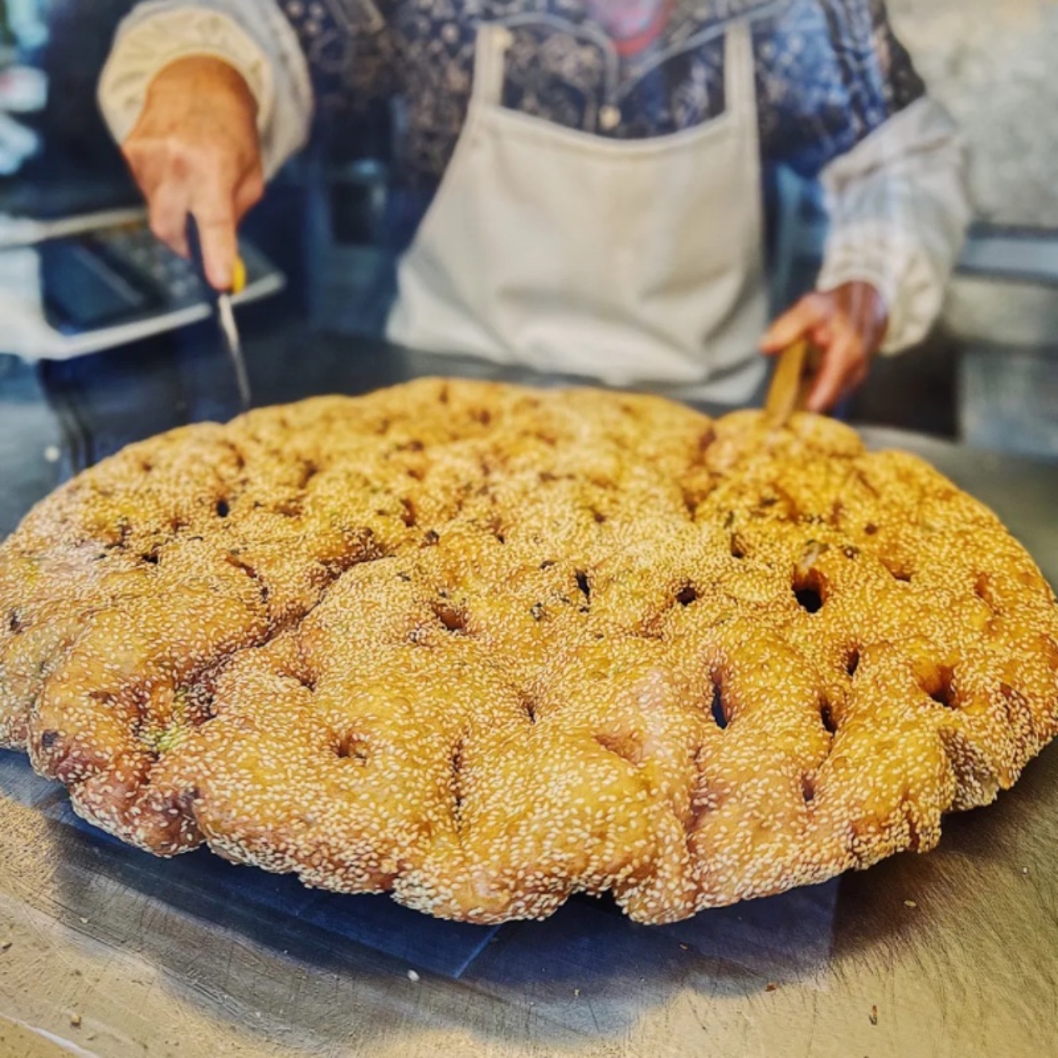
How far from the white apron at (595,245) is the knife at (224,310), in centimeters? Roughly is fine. 39 cm
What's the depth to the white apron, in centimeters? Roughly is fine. 146 cm
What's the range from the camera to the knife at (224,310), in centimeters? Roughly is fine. 124 cm
